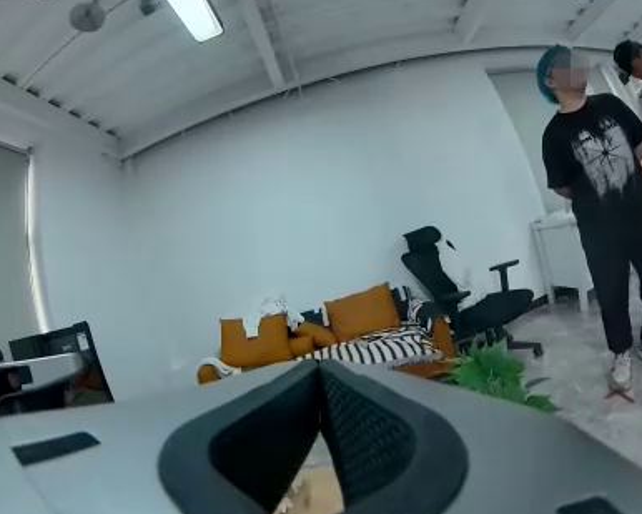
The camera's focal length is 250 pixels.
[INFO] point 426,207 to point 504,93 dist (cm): 168
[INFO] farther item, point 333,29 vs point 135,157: point 135,157
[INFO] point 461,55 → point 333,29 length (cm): 148
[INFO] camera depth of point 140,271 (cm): 228
